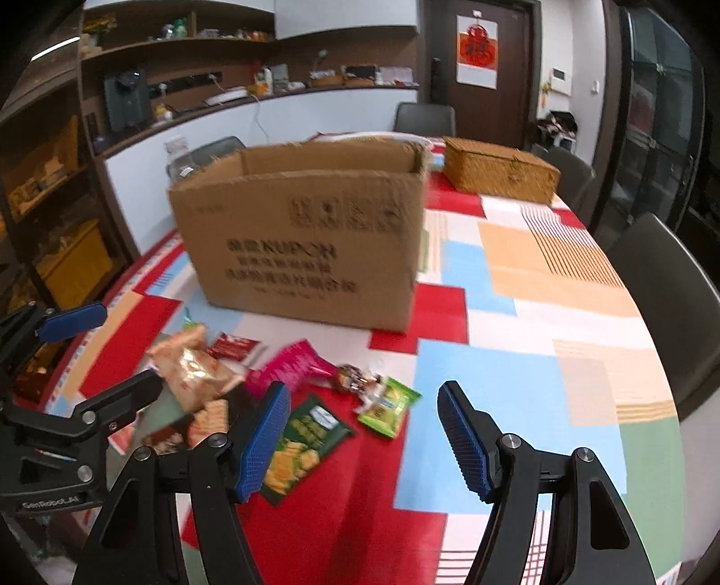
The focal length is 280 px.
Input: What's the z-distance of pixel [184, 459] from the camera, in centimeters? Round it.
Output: Approx. 6 cm.
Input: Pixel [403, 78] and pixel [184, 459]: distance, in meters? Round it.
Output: Approx. 2.33 m.
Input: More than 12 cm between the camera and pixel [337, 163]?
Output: Yes.
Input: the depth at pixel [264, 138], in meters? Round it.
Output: Approx. 1.47 m.
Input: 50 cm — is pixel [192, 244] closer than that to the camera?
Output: Yes.
